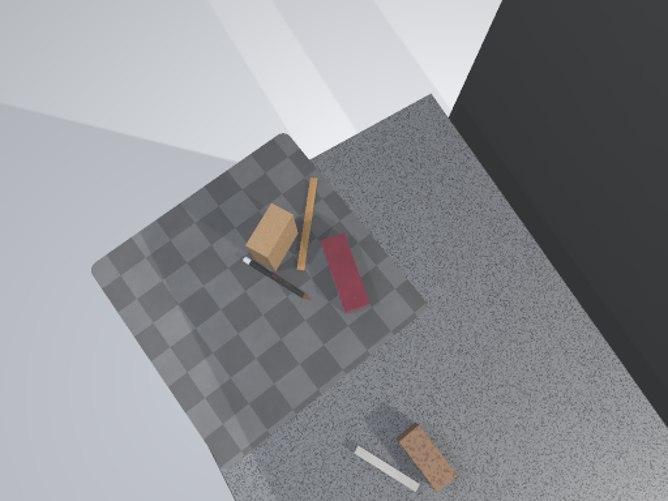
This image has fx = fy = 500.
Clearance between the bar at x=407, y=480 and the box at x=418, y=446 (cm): 1.2
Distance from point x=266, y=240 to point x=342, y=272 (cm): 14.0
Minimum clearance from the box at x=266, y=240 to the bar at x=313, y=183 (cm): 0.7
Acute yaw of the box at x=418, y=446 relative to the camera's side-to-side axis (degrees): 52
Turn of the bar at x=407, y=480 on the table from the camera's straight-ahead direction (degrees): 60
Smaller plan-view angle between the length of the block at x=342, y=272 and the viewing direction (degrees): 19
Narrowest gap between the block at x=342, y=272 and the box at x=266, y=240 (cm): 4.5
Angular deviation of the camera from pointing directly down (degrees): 13
